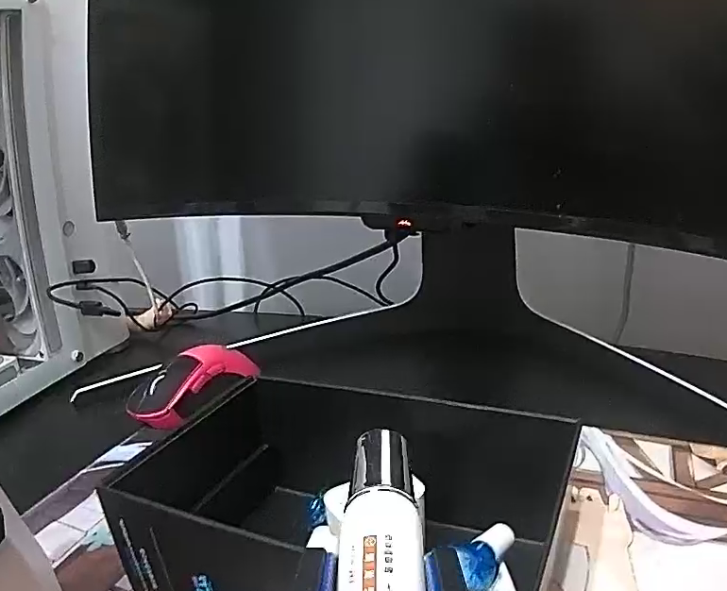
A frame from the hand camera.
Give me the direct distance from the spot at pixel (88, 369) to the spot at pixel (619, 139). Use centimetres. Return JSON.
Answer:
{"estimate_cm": 51.1}
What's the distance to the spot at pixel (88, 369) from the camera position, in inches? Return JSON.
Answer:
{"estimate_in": 21.2}
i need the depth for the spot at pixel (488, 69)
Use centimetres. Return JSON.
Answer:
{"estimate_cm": 34.3}
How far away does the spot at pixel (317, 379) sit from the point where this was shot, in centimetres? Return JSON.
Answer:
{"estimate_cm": 47.2}
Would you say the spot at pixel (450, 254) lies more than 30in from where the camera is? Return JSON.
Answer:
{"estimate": false}
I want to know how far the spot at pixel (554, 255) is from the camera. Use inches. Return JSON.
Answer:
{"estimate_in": 21.0}
